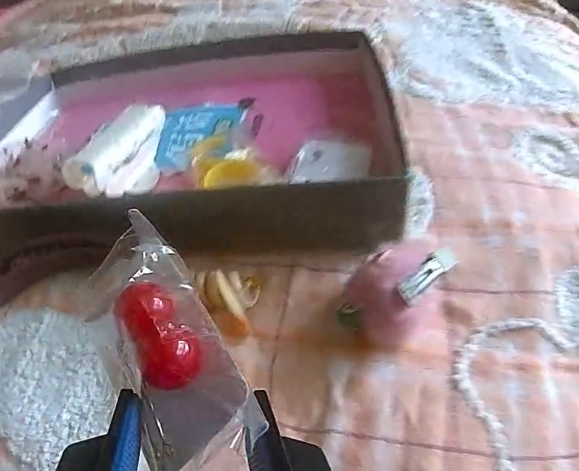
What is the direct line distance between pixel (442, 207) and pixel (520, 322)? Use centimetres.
7.9
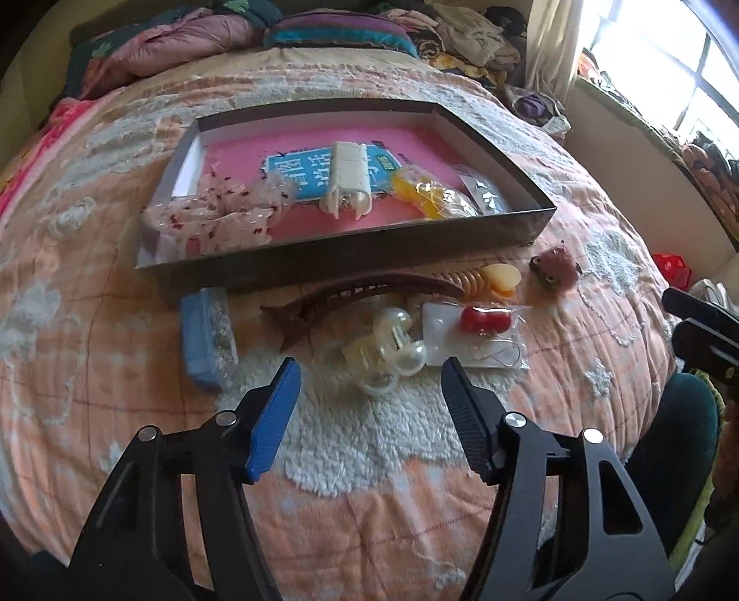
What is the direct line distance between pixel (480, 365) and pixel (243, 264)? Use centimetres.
14.5
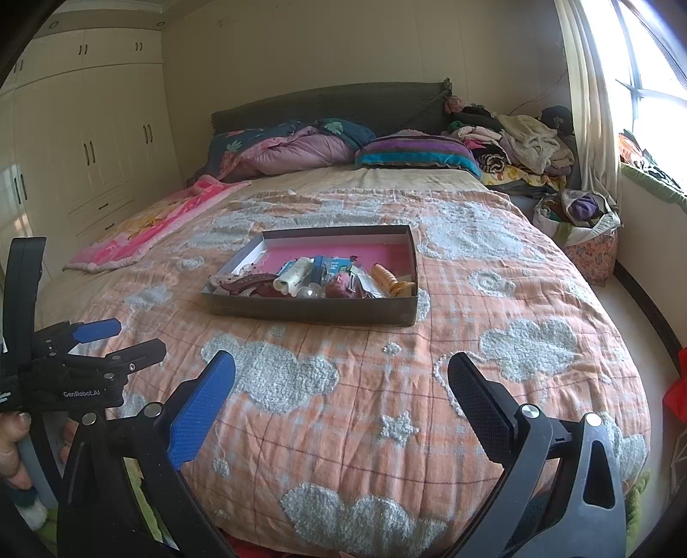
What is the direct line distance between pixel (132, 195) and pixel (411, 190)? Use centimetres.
261.9
